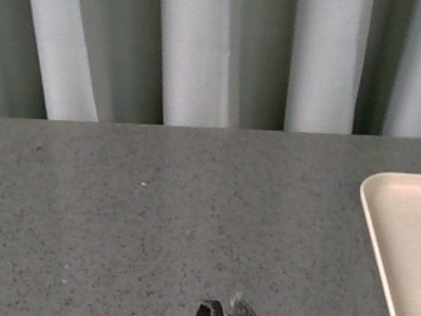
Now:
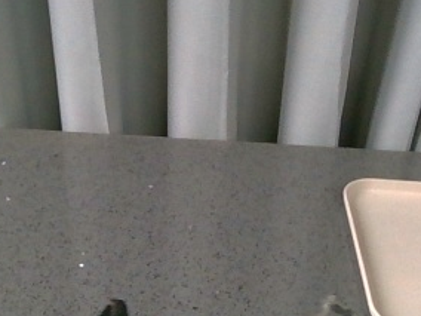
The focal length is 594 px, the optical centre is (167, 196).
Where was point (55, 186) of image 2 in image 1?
[37, 184]
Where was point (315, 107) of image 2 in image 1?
[326, 91]
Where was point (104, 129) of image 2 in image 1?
[92, 117]
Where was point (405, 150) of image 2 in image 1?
out of view
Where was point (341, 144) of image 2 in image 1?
[355, 131]
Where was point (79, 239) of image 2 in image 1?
[62, 249]
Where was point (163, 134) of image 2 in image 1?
[158, 121]
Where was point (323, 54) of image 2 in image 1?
[337, 31]
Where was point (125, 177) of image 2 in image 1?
[115, 173]
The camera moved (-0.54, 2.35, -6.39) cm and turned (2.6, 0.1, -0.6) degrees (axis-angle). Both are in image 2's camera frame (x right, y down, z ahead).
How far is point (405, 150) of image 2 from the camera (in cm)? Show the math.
Match in image 1: out of view, so can't triangulate
Estimated depth ~ 67.9 cm
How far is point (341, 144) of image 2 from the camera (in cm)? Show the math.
Match in image 1: (355, 131)
Lens distortion: small
Without the rotation = (355, 131) rotated by (-2.6, -0.1, 0.6) degrees = (354, 160)
Parallax in y = 160 - 144 = 16 px
Pixels from centre = 160 - 196 = -36 px
Depth = (focal length * move down - pixels from centre * move ahead) / parallax = (594 * 2.35 - (-36) * (-6.39)) / 16 = (1395.9 - 230.04) / 16 = 1165.86 / 16 = 72.9 cm
